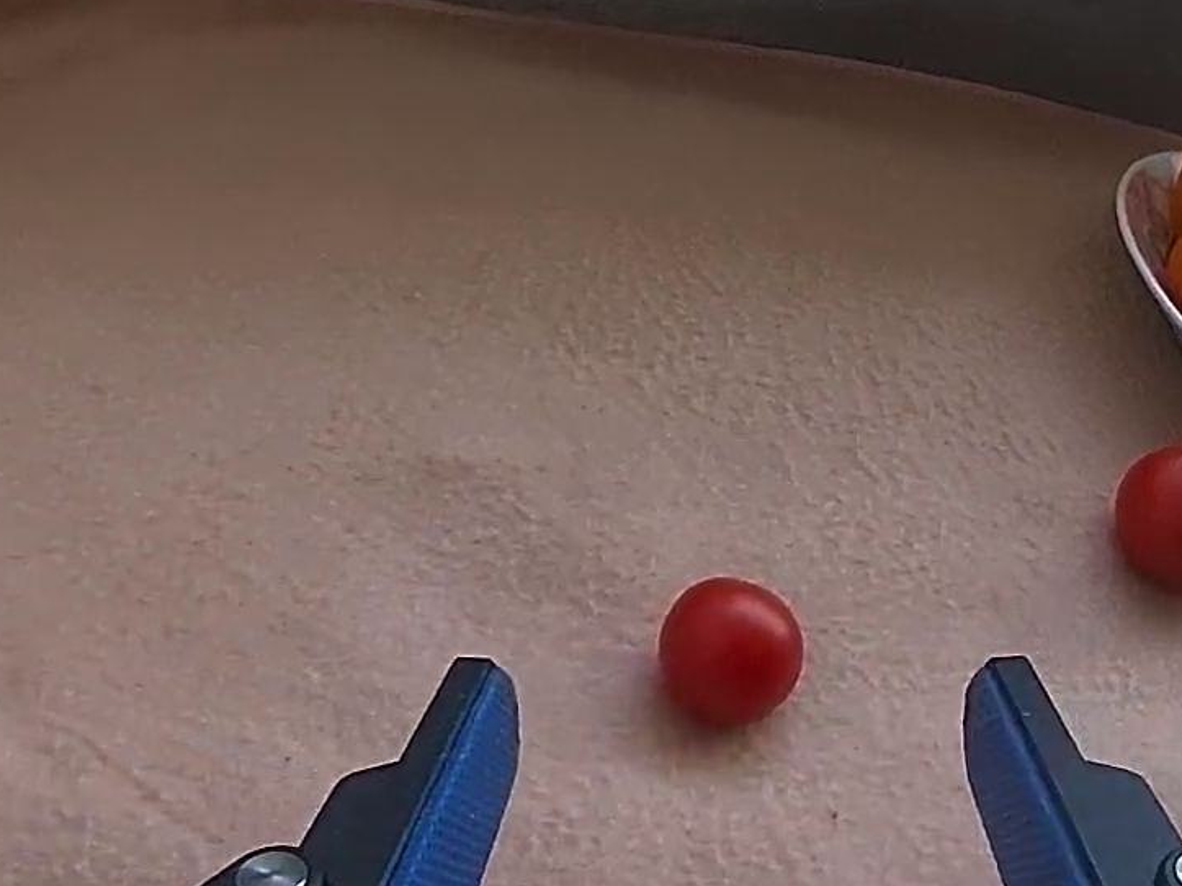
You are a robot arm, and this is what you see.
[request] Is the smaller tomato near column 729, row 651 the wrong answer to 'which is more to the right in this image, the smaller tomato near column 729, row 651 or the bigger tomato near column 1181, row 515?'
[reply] yes
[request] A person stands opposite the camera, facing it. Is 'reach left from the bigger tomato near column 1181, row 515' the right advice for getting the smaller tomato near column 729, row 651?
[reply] no
